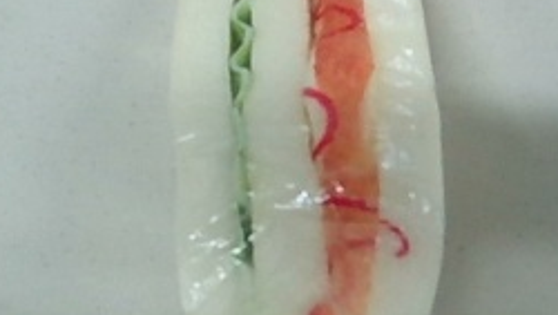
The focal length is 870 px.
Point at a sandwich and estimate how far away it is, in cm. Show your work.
Pixel: (302, 220)
Edges: (176, 266), (444, 256)
Span in the image = √((444 - 176)² + (266 - 256)²) = 268 px
True span ≈ 4.5 cm
Distance from the camera = focal length × true span / span in the image = 870 × 4.5 / 268 = 14.6 cm
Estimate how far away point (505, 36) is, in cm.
20.0
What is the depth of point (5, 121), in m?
0.210
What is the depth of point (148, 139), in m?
0.209
